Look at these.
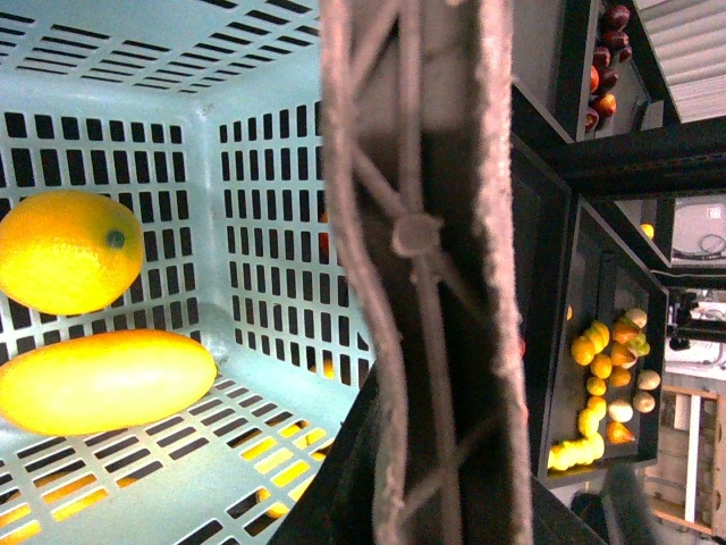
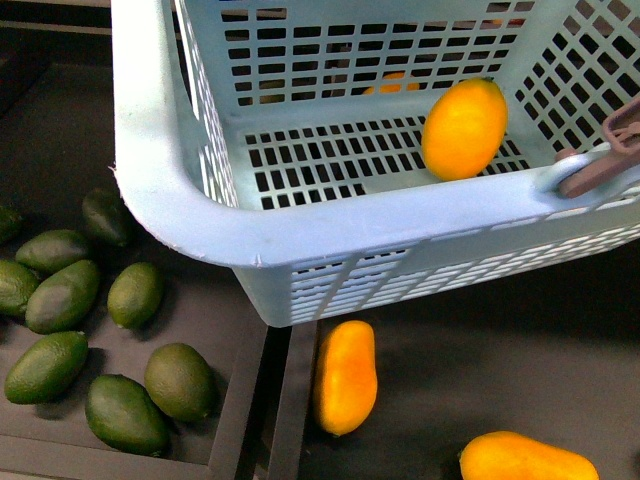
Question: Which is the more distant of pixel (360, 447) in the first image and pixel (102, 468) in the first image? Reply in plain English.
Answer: Comparing pixel (102, 468) in the first image and pixel (360, 447) in the first image, the more distant object is pixel (102, 468) in the first image.

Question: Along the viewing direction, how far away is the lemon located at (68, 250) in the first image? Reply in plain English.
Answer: Seen from the camera, the lemon located at (68, 250) in the first image lies at a depth of 0.215 meters.

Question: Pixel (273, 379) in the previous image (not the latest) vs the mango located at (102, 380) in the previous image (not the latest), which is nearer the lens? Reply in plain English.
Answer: In the comparison between pixel (273, 379) in the previous image (not the latest) and the mango located at (102, 380) in the previous image (not the latest), the closer to the camera is the mango located at (102, 380) in the previous image (not the latest).

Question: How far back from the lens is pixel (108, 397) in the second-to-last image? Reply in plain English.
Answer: Pixel (108, 397) in the second-to-last image sits 0.246 meters from the camera.

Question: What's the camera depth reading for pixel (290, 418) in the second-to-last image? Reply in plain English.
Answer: Measured from the camera, pixel (290, 418) in the second-to-last image is 0.296 meters away.

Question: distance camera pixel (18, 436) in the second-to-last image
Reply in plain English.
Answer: The camera sees pixel (18, 436) in the second-to-last image at a depth of 0.261 meters.

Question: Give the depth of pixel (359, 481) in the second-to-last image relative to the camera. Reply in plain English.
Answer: The range from the camera to pixel (359, 481) in the second-to-last image is 0.074 meters.

